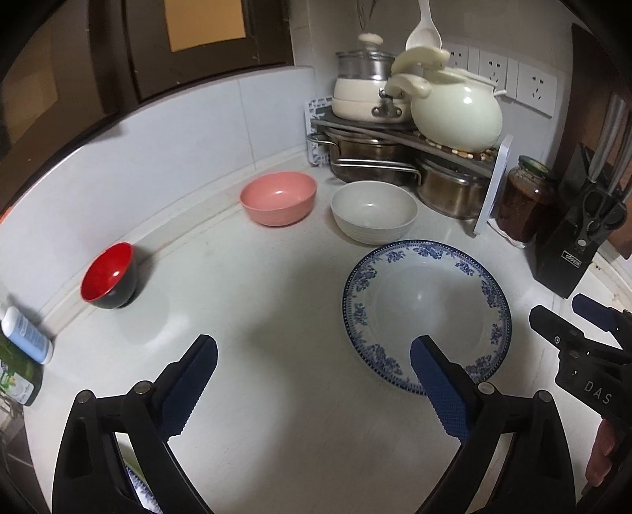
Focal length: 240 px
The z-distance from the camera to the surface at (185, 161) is 35cm.
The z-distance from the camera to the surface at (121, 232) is 33cm.
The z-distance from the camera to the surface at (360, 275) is 30cm.
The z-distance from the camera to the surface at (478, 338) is 23cm.
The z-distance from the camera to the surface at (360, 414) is 20cm.
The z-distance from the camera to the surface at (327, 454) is 17cm.
